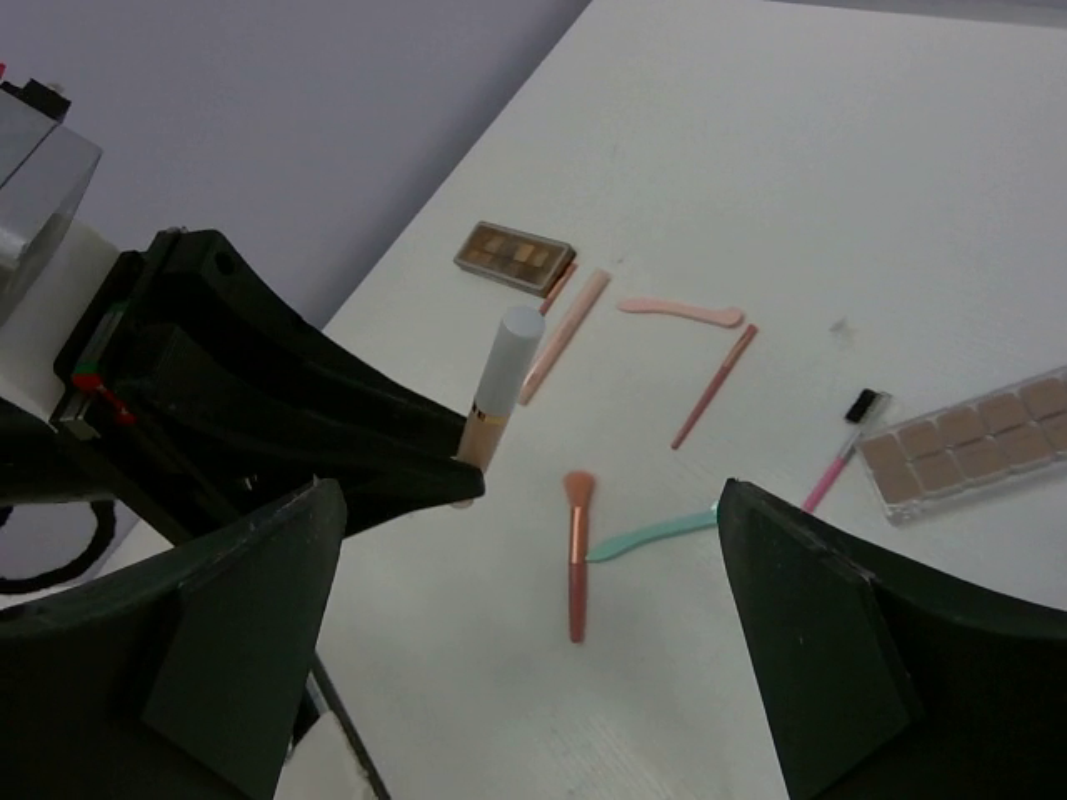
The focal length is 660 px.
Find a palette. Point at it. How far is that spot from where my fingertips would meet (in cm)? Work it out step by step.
Where the fingertips would meet: at (528, 489), depth ≈ 14.9 cm
Palette: at (964, 450), depth ≈ 35.1 cm
Forward = object depth - fingertip depth = 35.1 - 14.9 = 20.2 cm
Right of the fingertips ≈ 23.6 cm
Down from the fingertips ≈ 0.8 cm
Distance = √(forward² + right² + down²) = √(20.2² + 23.6² + 0.8²) = 31.1 cm
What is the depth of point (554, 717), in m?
0.41
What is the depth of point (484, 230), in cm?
65.0
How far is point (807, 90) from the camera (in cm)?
52.4
